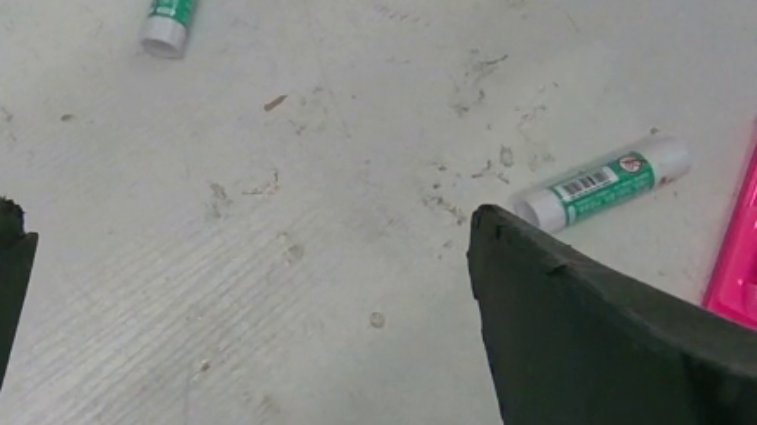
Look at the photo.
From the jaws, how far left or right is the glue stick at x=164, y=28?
I'd say 1.8 inches left.
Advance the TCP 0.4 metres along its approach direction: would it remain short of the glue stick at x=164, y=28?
No
